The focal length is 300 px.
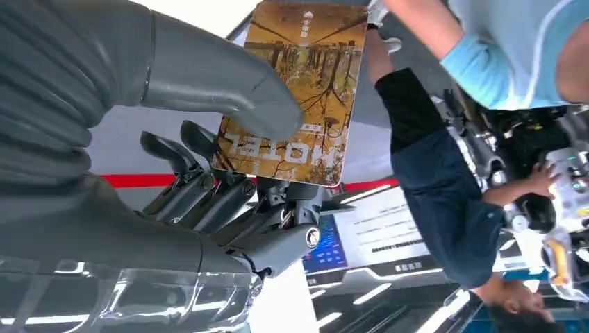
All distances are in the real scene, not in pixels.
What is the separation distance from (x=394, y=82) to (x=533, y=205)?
84.8cm

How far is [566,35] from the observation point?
49.3 centimetres

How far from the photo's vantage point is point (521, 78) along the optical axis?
550mm

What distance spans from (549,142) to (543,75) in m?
1.184

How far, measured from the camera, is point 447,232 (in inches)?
50.38

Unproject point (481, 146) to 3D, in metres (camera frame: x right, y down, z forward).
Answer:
(0.925, -0.113, 1.478)

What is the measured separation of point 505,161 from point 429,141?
46.2 cm

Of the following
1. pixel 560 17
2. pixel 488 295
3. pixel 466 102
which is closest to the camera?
pixel 560 17

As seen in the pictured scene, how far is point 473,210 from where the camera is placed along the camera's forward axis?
1244 millimetres

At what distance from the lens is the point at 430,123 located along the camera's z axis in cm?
135.7

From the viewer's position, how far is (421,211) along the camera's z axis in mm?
1347

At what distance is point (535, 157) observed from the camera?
144.1 centimetres

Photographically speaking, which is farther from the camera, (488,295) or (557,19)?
(488,295)

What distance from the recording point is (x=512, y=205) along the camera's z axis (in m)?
1.361

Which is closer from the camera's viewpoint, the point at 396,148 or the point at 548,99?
the point at 548,99

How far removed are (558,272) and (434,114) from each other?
2.902ft

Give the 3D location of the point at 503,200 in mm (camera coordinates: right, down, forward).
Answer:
(905, 140, 1290)

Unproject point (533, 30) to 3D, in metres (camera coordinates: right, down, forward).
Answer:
(0.413, -0.239, 0.516)

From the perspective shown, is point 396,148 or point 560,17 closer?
point 560,17

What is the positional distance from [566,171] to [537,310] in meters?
0.626

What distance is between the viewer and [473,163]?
148.6 centimetres

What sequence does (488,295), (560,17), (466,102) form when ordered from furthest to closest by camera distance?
(466,102) > (488,295) > (560,17)

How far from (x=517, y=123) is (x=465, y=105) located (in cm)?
26.3
